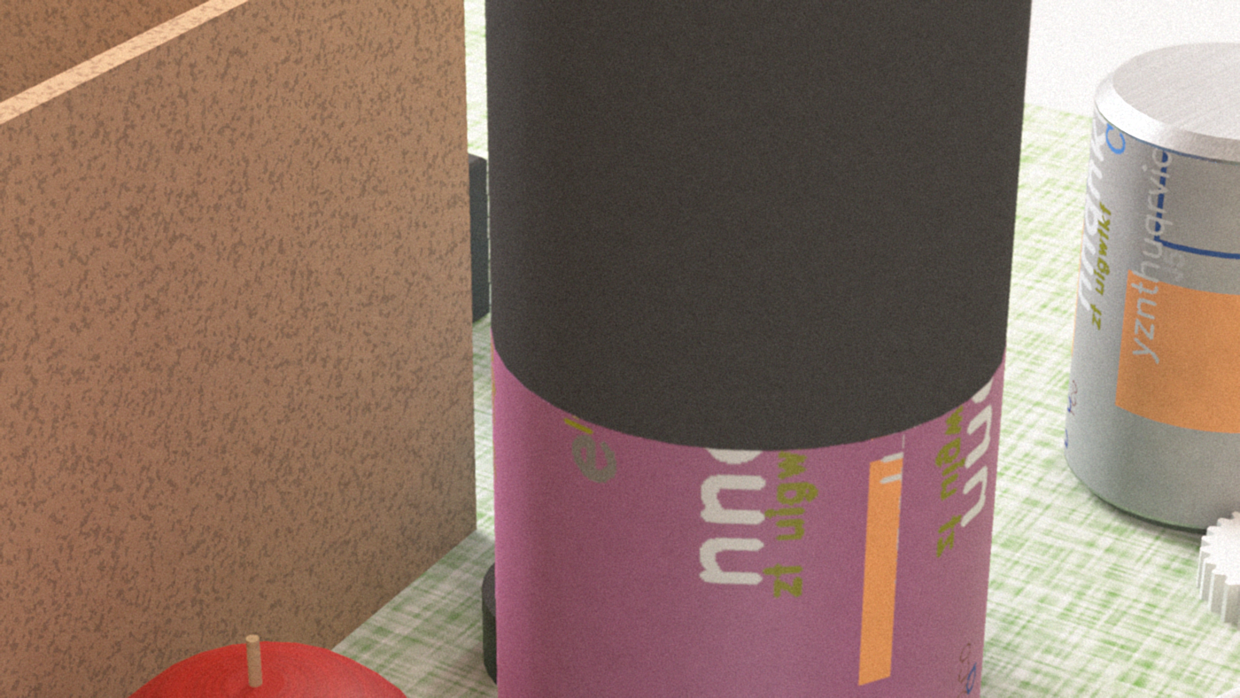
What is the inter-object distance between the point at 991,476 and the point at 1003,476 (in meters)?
0.270

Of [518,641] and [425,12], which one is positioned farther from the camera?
[425,12]

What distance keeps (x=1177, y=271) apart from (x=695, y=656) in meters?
0.266

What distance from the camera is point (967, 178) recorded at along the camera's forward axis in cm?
42.7

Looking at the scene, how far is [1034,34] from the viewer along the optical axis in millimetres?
2821

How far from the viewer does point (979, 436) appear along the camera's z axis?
45.6 cm

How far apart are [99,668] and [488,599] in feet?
0.340

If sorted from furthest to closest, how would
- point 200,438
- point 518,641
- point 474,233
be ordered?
point 474,233 > point 200,438 > point 518,641

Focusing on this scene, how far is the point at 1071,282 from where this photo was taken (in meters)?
0.842

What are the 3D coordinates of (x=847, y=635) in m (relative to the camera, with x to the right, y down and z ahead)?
(0.037, 0.047, 0.452)

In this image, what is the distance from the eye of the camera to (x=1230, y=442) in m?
0.692

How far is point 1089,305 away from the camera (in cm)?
70.6

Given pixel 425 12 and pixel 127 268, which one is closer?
pixel 127 268

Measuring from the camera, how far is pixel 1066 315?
32.34 inches

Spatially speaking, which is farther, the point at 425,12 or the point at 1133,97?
the point at 1133,97

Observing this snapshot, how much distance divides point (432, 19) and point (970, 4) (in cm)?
24.4

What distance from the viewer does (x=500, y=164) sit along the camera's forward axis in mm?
442

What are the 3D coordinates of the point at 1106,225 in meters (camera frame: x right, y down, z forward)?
(0.122, -0.031, 0.690)

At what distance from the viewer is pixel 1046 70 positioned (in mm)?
2734

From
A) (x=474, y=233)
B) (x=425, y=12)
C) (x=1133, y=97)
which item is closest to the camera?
(x=425, y=12)

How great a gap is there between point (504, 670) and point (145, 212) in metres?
0.131

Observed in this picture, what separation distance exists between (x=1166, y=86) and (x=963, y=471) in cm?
26.3

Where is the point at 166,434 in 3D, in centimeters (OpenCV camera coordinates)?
(-9.5, 1.8, 58.1)
